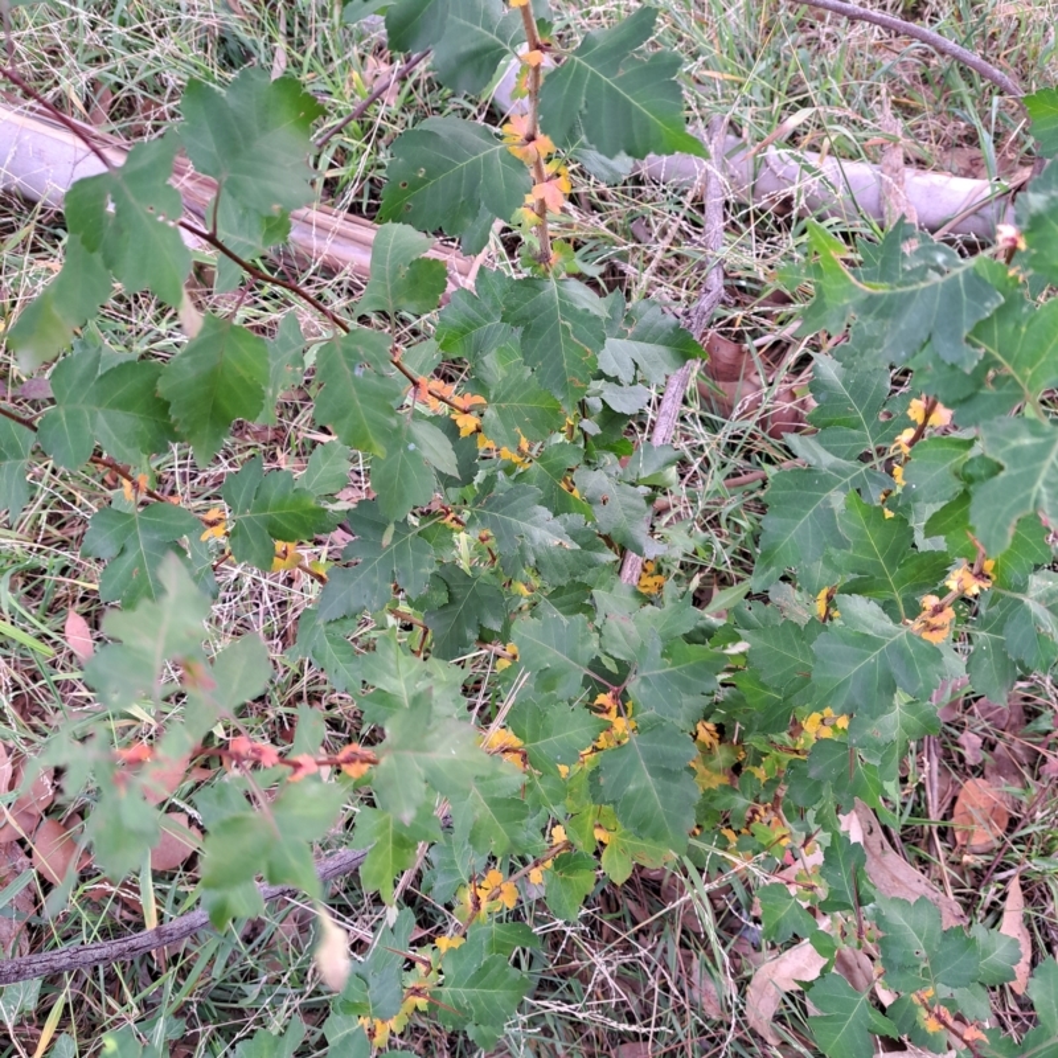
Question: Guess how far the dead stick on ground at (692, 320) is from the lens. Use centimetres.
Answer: 92.2 cm.

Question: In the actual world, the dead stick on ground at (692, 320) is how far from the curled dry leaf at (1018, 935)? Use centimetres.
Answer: 46.9 cm.

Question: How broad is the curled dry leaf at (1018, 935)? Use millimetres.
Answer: 18 mm.

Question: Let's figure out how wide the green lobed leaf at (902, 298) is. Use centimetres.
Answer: 5.1 cm.

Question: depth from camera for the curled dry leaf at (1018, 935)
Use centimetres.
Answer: 95.9 cm.

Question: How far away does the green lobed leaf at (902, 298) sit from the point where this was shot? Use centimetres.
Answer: 55.7 cm.

